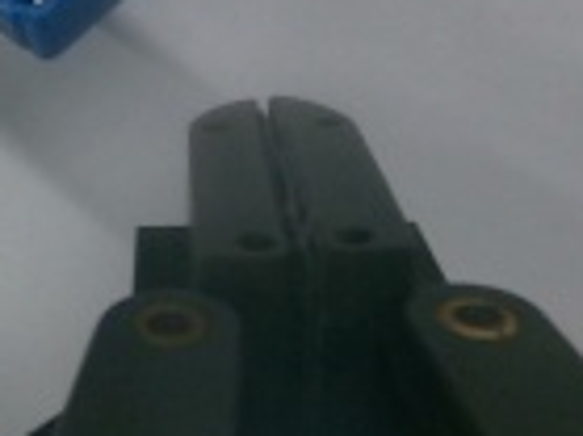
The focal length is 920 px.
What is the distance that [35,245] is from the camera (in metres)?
0.121

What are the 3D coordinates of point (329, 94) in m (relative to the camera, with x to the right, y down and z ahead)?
(0.005, -0.018, 0.131)

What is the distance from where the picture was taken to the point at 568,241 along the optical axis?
12.9 cm

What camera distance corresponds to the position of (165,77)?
129 millimetres

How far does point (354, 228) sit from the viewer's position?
81mm

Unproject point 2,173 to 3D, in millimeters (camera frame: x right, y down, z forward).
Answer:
(-40, -6, 123)

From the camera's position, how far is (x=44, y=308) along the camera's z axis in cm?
11.9

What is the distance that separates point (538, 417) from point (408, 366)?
1.2 centimetres

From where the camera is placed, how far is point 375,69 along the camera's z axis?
0.436 feet

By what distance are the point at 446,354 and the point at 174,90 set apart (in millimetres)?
72

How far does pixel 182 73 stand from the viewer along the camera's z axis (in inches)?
5.11

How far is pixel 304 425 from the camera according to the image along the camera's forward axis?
0.267ft

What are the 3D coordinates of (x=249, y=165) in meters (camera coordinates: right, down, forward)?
(-0.004, -0.005, 0.090)

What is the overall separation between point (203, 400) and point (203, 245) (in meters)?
0.018

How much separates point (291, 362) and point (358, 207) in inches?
0.59

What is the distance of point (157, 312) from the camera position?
0.236 ft

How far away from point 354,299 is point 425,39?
6.6 centimetres

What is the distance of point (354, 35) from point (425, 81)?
0.012 m
